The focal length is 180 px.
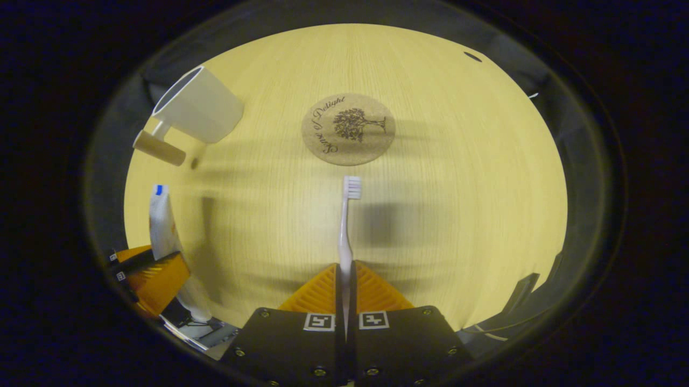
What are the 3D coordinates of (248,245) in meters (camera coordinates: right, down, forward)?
(-0.097, 0.043, 0.169)

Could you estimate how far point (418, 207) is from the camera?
0.157 m

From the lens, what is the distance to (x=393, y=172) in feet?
0.535

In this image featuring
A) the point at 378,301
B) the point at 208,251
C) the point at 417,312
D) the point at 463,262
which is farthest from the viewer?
the point at 208,251

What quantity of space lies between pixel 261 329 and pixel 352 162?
0.548 ft

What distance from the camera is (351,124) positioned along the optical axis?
0.567 ft

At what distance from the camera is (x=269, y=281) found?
0.537 feet

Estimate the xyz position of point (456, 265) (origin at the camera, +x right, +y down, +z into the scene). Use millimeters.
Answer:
(121, 65, 147)

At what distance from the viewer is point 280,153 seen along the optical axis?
175 mm

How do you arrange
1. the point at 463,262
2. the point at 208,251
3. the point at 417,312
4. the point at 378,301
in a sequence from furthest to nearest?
the point at 208,251 > the point at 463,262 > the point at 378,301 > the point at 417,312

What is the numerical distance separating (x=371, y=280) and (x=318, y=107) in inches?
8.41

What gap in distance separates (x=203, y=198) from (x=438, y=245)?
0.280 metres

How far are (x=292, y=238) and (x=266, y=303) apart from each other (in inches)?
3.86

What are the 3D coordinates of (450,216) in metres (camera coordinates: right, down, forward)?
(0.111, 0.007, 0.152)

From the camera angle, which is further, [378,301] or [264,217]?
[264,217]

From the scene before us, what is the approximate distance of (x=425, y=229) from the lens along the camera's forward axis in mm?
154

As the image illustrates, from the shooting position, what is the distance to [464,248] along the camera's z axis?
0.485 ft

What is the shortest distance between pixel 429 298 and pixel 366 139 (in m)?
0.201

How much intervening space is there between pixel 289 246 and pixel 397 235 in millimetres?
104

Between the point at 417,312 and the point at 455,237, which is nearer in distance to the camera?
the point at 417,312

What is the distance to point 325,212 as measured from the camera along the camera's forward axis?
0.540ft

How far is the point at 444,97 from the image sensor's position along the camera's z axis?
0.165m
